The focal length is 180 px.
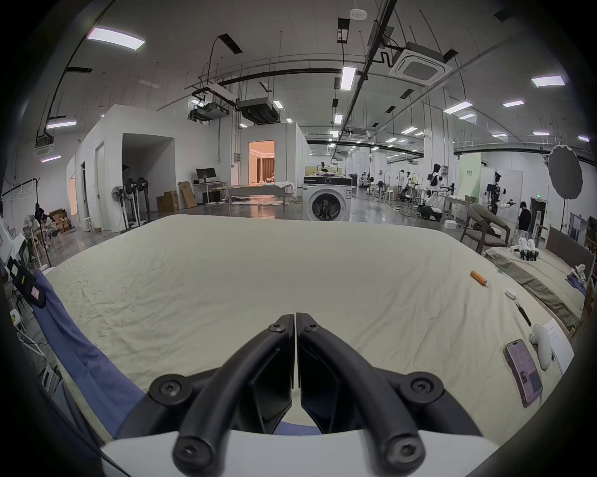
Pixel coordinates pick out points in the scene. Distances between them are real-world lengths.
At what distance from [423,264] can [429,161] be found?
730.7 cm

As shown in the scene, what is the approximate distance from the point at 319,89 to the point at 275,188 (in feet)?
25.687

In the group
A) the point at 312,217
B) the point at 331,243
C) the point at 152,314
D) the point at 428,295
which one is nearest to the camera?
the point at 152,314

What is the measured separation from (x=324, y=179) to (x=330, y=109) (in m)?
7.667

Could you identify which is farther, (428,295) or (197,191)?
(197,191)

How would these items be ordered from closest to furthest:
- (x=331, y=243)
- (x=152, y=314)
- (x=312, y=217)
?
1. (x=152, y=314)
2. (x=331, y=243)
3. (x=312, y=217)

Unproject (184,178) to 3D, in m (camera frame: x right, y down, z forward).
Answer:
(-3.771, -1.999, 4.857)

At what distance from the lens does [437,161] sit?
195.00 inches

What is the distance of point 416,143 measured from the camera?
6504 mm

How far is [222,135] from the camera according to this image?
5.730 metres

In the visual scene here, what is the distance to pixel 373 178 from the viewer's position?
697.9 cm

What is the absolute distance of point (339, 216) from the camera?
2.137 m

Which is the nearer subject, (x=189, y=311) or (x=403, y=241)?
(x=189, y=311)

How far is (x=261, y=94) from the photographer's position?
6.450 metres

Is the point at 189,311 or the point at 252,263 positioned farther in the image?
the point at 252,263

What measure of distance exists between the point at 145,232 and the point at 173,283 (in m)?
0.721

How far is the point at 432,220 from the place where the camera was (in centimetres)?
395.6

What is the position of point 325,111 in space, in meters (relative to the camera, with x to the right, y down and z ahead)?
(1.306, -6.265, 7.147)

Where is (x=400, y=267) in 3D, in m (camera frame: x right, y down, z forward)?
(0.324, 0.089, 0.496)

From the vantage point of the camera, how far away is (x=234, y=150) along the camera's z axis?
6155mm

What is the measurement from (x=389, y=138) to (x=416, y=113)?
186.4 centimetres

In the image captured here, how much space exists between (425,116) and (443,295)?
320.52 inches

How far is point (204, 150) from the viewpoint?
17.986 ft
